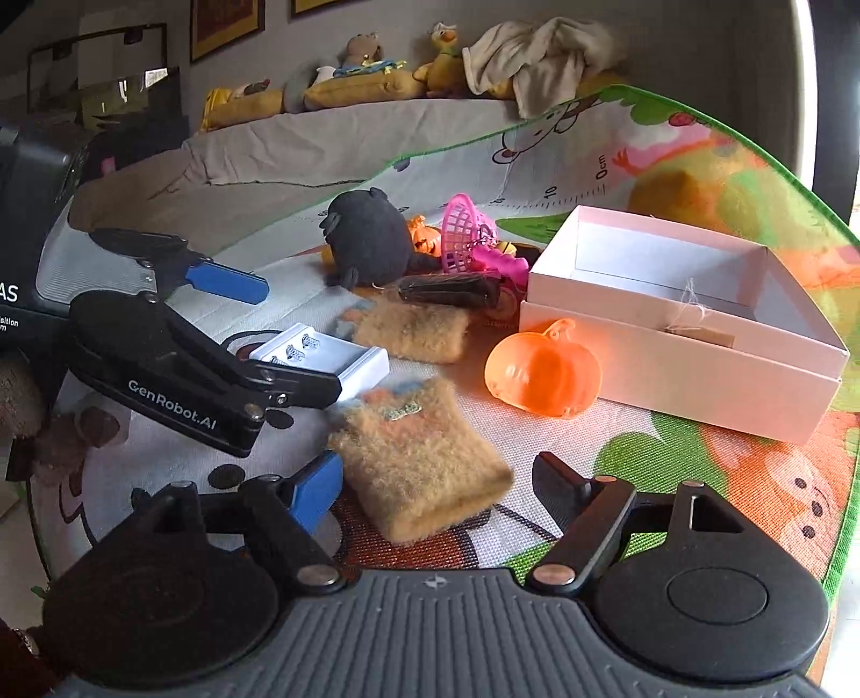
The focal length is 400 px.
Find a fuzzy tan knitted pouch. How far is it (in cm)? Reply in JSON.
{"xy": [420, 467], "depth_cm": 14.0}
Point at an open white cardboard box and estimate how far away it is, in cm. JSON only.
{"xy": [682, 317], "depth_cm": 17.2}
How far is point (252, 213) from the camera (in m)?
0.969
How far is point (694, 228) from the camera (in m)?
0.295
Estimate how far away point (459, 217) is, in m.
0.323
